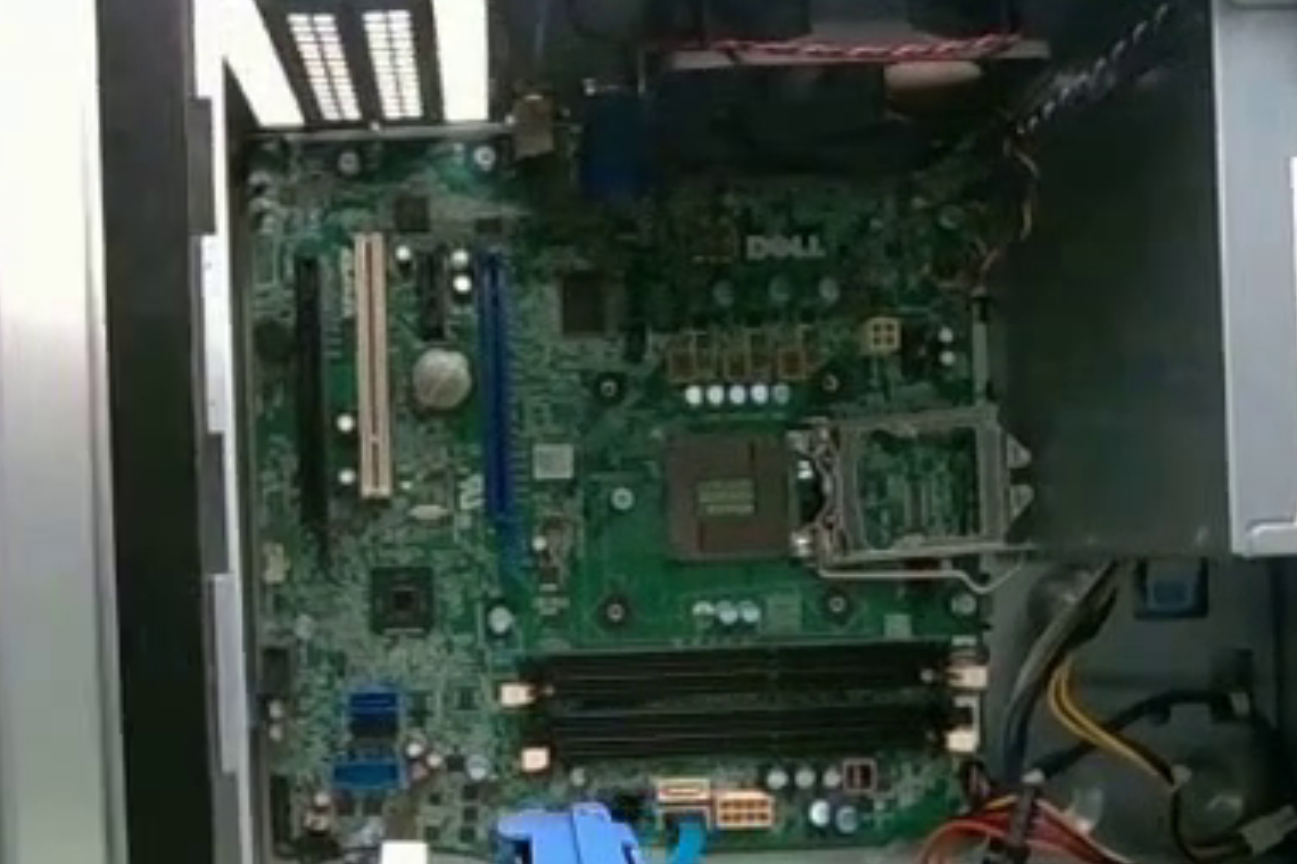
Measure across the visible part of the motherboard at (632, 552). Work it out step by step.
Physical span ≈ 21.1 cm
Opposite edges: (623, 194), (639, 826)
Apparent span = √((639 − 623)² + (826 − 194)²) = 632 px
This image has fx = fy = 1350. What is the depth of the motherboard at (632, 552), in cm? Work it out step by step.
Distance = focal length × physical span ÷ apparent span = 1350 × 21.1 ÷ 632 = 45.1 cm
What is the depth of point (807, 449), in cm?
45.4
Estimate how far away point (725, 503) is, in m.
0.455
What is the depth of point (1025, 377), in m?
0.433
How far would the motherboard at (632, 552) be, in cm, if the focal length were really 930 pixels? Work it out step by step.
Distance = focal length × physical span ÷ apparent span = 930 × 21.1 ÷ 632 = 31.0 cm
